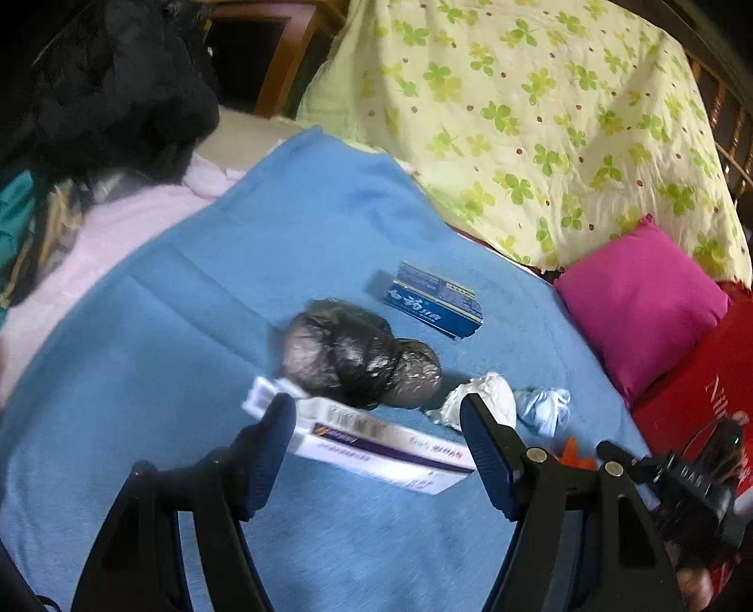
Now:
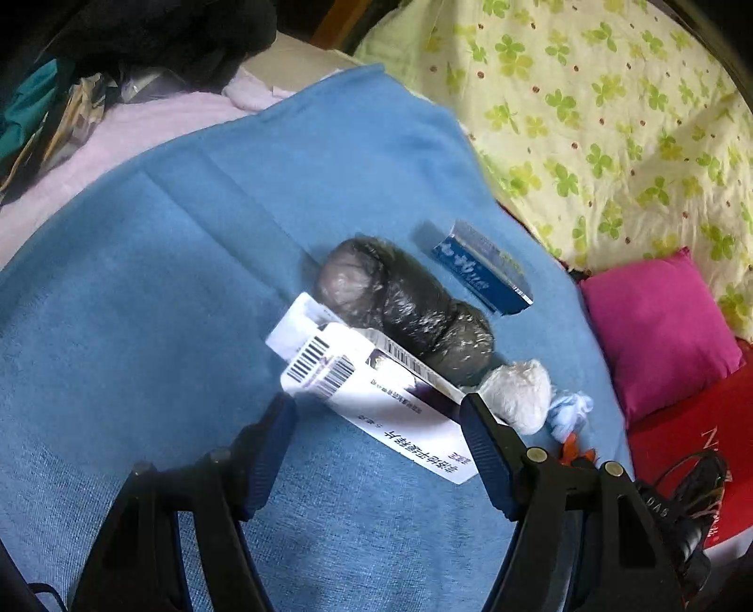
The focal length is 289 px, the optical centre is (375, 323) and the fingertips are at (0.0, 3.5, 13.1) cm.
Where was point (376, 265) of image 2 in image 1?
[323, 333]
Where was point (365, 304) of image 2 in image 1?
[321, 364]
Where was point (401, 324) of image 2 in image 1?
[353, 374]
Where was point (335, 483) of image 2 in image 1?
[319, 504]
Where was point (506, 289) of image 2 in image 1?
[455, 316]
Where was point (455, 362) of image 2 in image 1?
[408, 394]
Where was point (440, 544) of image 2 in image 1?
[429, 548]
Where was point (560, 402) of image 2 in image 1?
[534, 402]
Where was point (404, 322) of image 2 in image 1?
[356, 372]
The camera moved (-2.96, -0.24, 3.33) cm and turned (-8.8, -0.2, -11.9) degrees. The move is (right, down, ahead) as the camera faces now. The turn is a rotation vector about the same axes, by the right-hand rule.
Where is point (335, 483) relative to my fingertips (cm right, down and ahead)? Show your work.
Same point in image 1: (319, 504)
Lens distortion: too large to triangulate
Depth ≈ 11.8 cm
Right of the camera ≈ -1.9 cm
Down from the camera ≈ 7.4 cm
Offset = (right, down, depth) − fingertips = (-1.9, 7.4, 11.8) − (0.0, 3.5, 13.1) = (-1.9, 3.9, -1.3) cm
Between the fingers? no
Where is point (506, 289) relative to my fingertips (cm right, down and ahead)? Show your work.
Same point in image 1: (455, 316)
Lens distortion: too large to triangulate
Depth ≈ 22.1 cm
Right of the camera ≈ 10.8 cm
Down from the camera ≈ -2.8 cm
Offset = (right, down, depth) − fingertips = (10.8, -2.8, 22.1) − (0.0, 3.5, 13.1) = (10.8, -6.3, 9.0) cm
Between the fingers? no
